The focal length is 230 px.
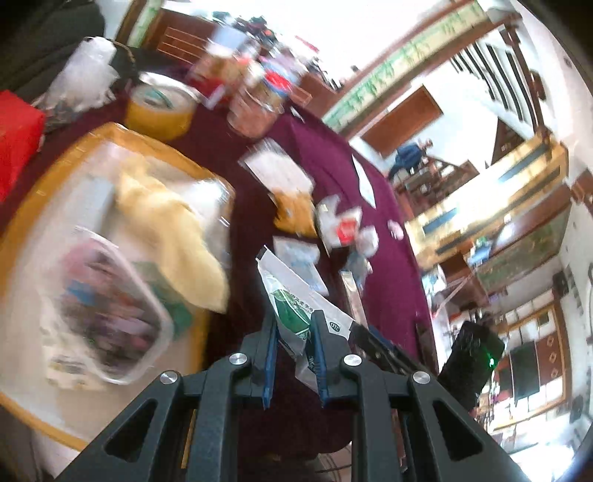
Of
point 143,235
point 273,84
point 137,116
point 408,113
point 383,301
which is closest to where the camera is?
point 143,235

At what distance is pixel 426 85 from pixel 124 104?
5.081m

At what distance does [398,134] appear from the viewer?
4.013 meters

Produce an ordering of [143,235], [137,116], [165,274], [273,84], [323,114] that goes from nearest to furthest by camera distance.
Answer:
[165,274], [143,235], [137,116], [273,84], [323,114]

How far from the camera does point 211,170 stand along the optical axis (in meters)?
0.296

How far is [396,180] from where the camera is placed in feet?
10.497

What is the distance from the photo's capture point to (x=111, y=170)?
0.186m

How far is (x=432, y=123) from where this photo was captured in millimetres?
3645

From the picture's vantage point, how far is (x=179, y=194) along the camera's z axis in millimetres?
220

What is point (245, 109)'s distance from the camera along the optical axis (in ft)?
1.114

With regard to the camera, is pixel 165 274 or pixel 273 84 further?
pixel 273 84

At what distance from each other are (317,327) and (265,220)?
0.785ft

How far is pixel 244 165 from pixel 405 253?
52.8cm

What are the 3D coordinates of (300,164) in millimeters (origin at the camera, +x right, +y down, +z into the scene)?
(17, -196, 466)

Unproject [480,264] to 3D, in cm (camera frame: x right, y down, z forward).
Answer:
(232.3, 11.2, 210.7)

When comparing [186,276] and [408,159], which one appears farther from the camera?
[408,159]

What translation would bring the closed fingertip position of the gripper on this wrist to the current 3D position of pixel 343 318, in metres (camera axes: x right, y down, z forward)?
(0.031, 0.004, 0.004)

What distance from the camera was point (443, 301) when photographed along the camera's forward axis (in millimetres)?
2552

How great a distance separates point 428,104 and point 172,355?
5376mm

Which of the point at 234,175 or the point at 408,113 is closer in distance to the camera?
the point at 234,175

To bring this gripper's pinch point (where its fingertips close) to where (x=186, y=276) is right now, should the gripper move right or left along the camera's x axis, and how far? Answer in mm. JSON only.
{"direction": "left", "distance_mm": 76}

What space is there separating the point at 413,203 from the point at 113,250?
3607mm

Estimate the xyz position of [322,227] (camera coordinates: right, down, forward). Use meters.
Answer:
(0.046, -0.043, 0.346)

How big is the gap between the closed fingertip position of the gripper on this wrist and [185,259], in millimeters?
86

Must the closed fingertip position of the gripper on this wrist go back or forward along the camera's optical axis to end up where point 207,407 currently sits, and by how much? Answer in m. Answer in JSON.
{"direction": "back", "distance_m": 0.078}

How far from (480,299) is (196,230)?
172.35 inches

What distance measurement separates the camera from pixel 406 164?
280.2cm
